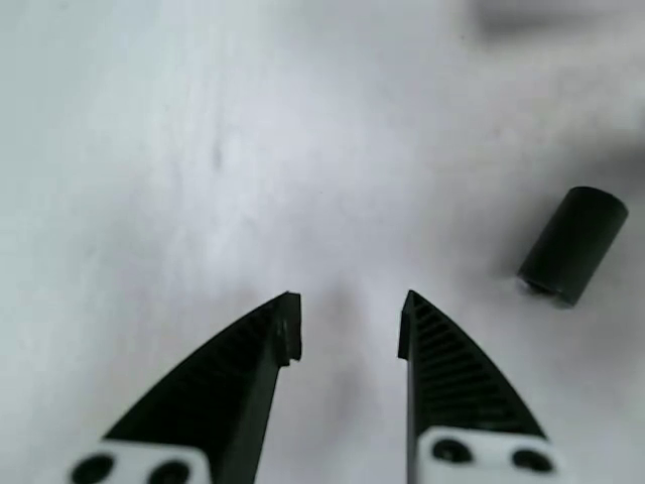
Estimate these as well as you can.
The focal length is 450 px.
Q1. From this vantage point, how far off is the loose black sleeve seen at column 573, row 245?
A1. About 13.3 centimetres.

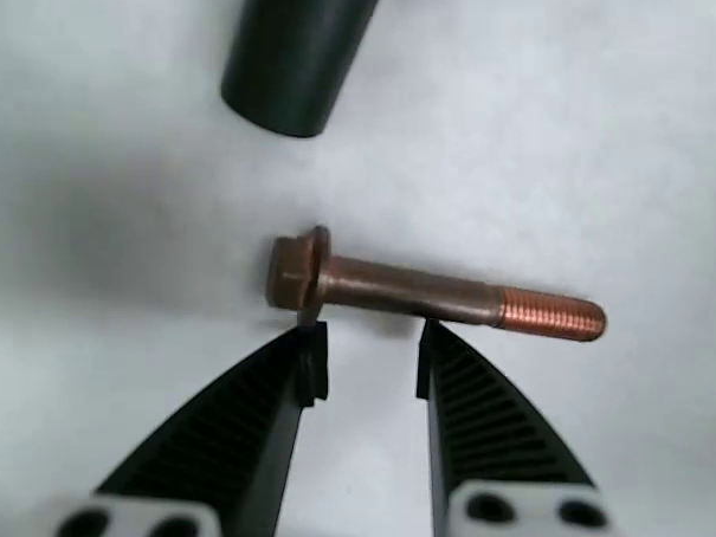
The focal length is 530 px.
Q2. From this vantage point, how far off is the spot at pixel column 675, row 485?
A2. About 16.9 centimetres.

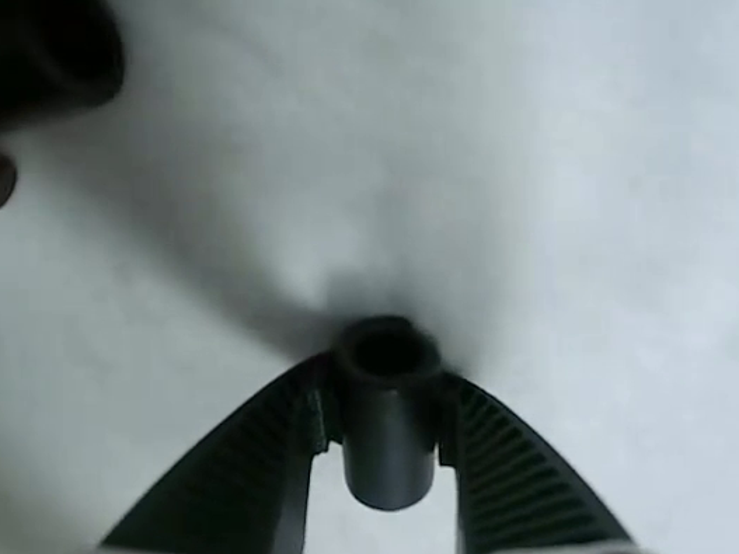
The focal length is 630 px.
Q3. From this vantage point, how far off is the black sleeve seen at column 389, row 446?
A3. About 11.3 centimetres.

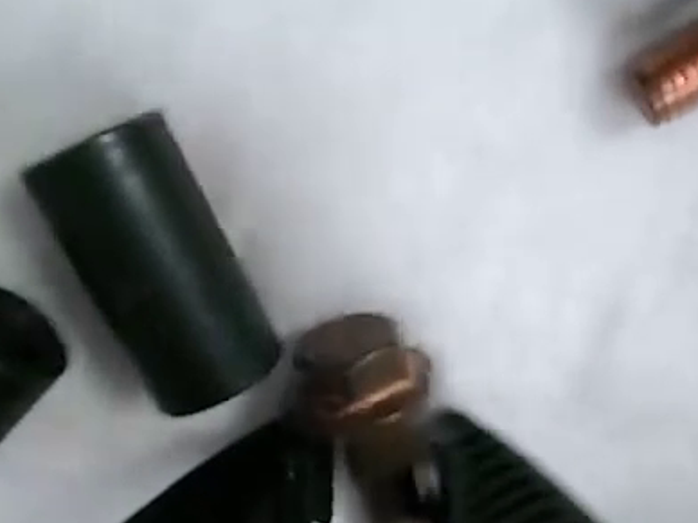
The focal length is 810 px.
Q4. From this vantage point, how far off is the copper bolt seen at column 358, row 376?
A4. About 11.2 centimetres.

